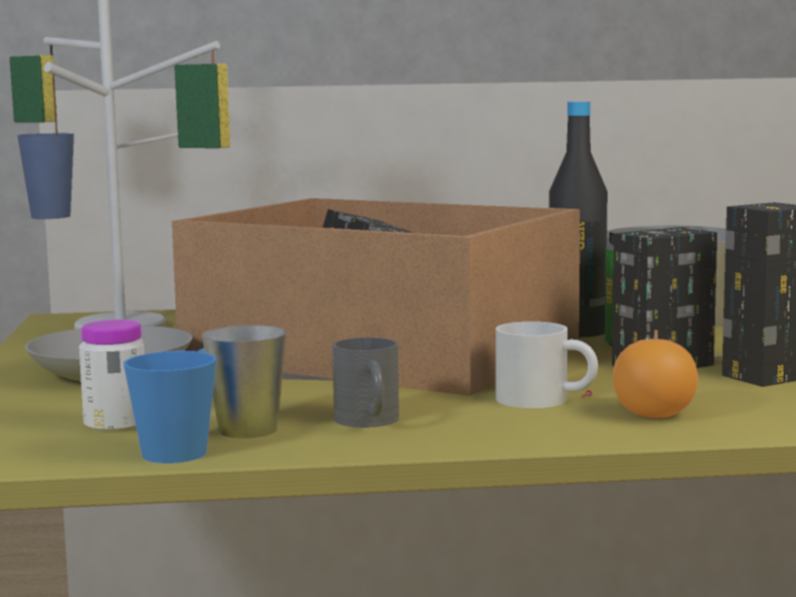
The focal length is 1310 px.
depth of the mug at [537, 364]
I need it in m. 1.34
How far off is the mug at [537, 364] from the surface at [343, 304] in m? 0.24
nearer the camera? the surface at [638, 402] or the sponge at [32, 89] surface at [638, 402]
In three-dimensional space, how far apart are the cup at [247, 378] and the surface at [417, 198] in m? 1.01
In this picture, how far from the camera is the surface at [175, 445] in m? 1.17
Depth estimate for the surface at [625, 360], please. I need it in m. 1.29
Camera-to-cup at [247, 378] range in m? 1.24
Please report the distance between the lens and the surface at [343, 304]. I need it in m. 1.46
